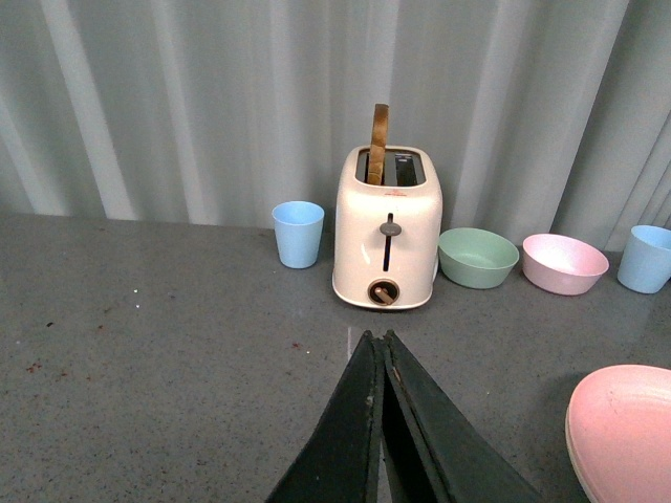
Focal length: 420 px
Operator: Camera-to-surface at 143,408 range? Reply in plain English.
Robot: The camera sees the surface at 143,408 at a depth of 417 millimetres.
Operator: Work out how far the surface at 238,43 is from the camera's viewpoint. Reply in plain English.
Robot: The z-distance from the camera to the surface at 238,43 is 608 millimetres.
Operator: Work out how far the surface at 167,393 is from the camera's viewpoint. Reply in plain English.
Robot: The depth of the surface at 167,393 is 434 millimetres.
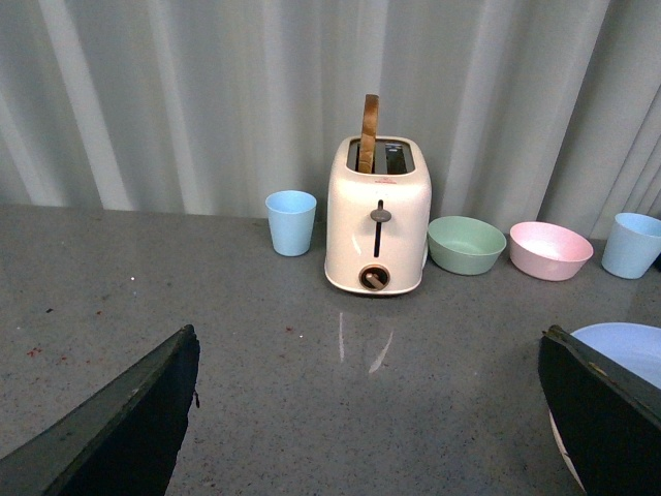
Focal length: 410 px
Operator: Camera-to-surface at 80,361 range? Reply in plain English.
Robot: The camera sees the surface at 80,361 at a depth of 456 millimetres.
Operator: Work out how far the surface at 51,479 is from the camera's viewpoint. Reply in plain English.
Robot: The z-distance from the camera to the surface at 51,479 is 56 millimetres.
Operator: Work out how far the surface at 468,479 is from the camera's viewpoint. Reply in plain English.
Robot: The depth of the surface at 468,479 is 352 millimetres.
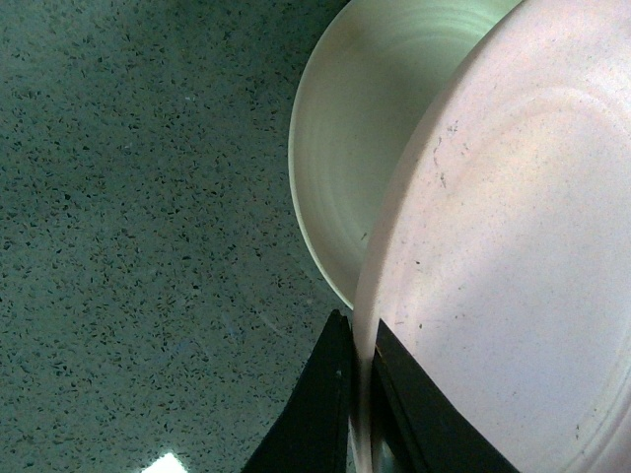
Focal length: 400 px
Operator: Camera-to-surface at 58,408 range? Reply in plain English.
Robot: The camera sees the surface at 58,408 at a depth of 195 millimetres.
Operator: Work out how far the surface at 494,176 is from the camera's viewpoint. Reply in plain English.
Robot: The z-distance from the camera to the surface at 494,176 is 125 millimetres.
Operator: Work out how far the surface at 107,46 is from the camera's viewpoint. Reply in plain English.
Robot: The depth of the surface at 107,46 is 196 millimetres.
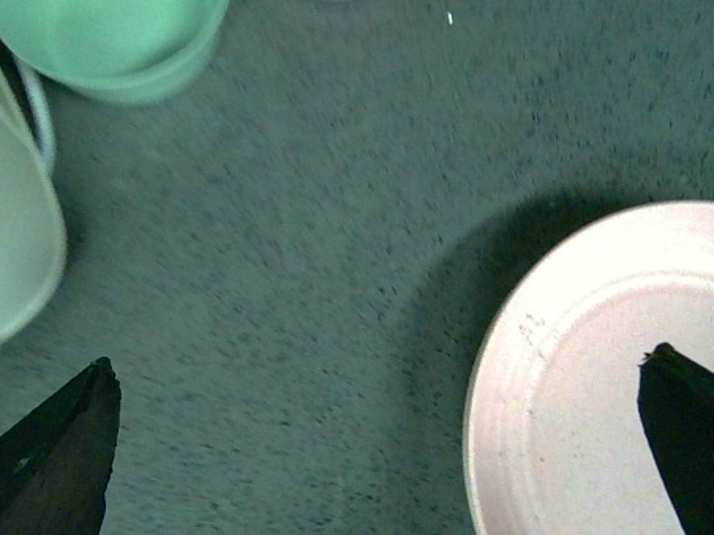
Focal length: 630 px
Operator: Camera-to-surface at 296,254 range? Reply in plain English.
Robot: The camera sees the surface at 296,254 at a depth of 319 millimetres.
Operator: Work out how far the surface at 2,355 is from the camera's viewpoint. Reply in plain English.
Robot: The z-distance from the camera to the surface at 2,355 is 295 millimetres.
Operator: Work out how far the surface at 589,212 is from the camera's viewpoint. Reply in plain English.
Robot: The depth of the surface at 589,212 is 339 millimetres.
